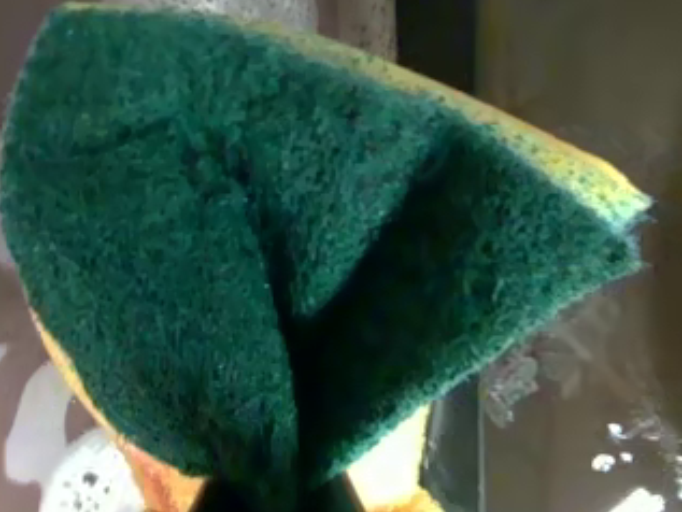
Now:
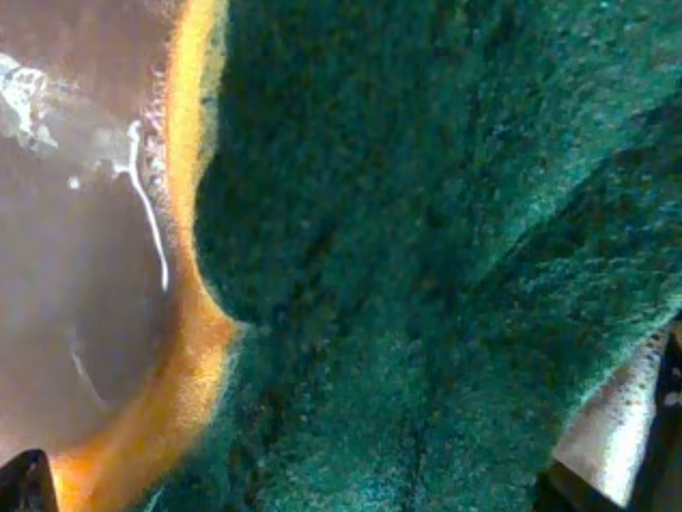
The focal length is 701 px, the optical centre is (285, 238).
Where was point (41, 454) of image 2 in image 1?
on the gripper
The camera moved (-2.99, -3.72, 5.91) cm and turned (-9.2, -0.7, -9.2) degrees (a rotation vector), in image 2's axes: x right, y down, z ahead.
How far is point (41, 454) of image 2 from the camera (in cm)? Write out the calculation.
Same point in image 1: it moves with the camera, so can't triangulate
Depth by eye ≈ 9.1 cm
